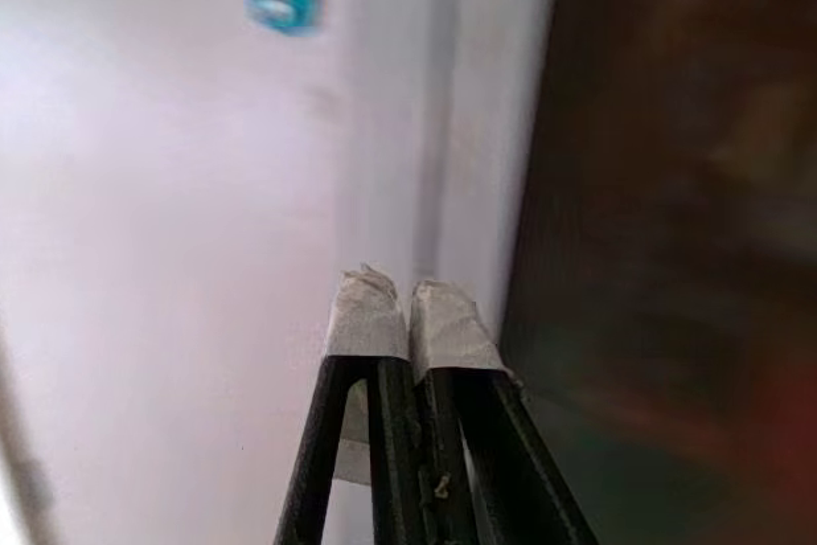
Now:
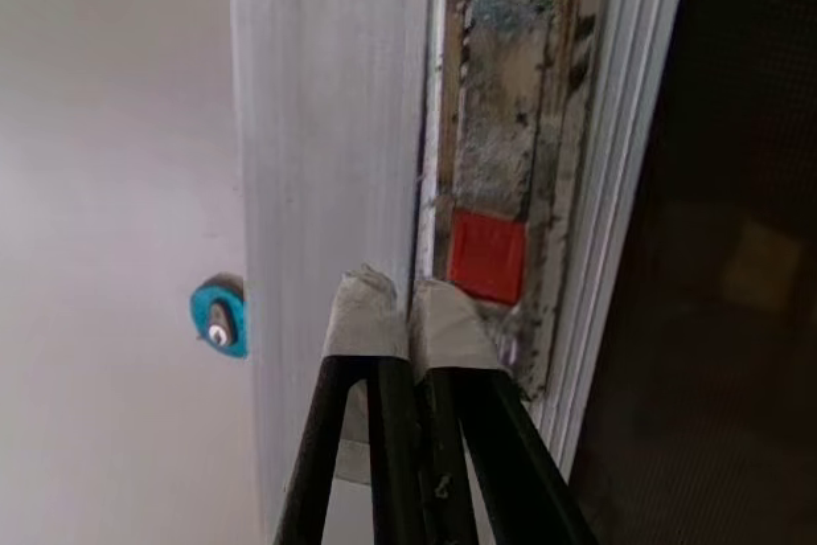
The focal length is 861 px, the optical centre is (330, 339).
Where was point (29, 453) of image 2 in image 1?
[93, 191]
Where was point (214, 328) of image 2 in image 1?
[272, 3]
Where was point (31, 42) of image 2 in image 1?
out of view
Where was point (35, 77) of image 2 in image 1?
out of view
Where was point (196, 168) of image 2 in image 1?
out of view
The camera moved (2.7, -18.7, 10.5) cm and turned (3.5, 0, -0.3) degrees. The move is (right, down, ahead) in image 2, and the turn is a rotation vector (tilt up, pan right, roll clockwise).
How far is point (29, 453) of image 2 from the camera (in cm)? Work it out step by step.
In image 1: (93, 191)
Lens distortion: small
Without the rotation = (93, 191) rotated by (-3.5, 0, 0.3) degrees = (96, 243)
Shift in y = 243 − 453 = -210 px
Pixels from centre = 243 − 339 = -96 px
Depth = (focal length × move down − pixels from centre × move ahead) / shift = (861 × (-18.7) − (-96) × 10.5) / (-210) = (-16100.7 − (-1008)) / (-210) = -15092.7 / (-210) = 71.9 cm
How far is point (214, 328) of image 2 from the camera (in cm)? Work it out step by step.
In image 1: (272, 3)
Lens distortion: small
Without the rotation = (272, 3) rotated by (-3.5, 0, 0.3) degrees = (275, 62)
Shift in y = 62 − 328 = -266 px
Pixels from centre = 62 − 339 = -277 px
Depth = (focal length × move down − pixels from centre × move ahead) / shift = (861 × (-18.7) − (-277) × 10.5) / (-266) = (-16100.7 − (-2908.5)) / (-266) = -13192.2 / (-266) = 49.6 cm
